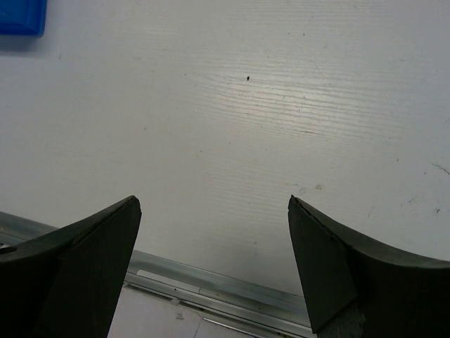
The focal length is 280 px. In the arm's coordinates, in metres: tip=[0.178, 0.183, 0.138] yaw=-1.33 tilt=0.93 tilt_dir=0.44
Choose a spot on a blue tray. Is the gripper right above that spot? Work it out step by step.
Blue tray: pixel (22, 17)
Where the gripper would land: (251, 192)
Error right in the picture ≈ -0.256 m
Error up in the picture ≈ 0.194 m
Picture right, in the arm's axes = (cos(yaw), sin(yaw)) = (cos(-1.33), sin(-1.33)) = (0.238, -0.971)
Picture up, in the arm's axes = (-sin(yaw), cos(yaw)) = (0.971, 0.238)
Move = error right × picture right + error up × picture up = -0.256 × (0.238, -0.971) + 0.194 × (0.971, 0.238) = (0.127, 0.295) m
Goal = tip + move = (0.178, 0.183) + (0.127, 0.295) = (0.305, 0.478) m
Distance to move = √(0.127² + 0.295²) = 0.321 m
Lined up (within 0.02 m)? 0.321 ≥ 0.02, so no
